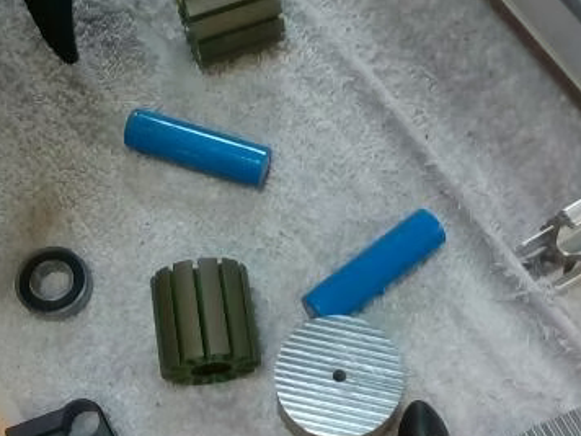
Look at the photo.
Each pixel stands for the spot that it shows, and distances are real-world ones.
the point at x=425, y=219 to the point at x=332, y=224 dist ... 4 centimeters
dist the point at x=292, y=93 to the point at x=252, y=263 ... 9 centimeters
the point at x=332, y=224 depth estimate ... 44 centimeters
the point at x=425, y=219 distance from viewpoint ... 42 centimeters
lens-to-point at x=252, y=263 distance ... 43 centimeters
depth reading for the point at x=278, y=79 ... 47 centimeters
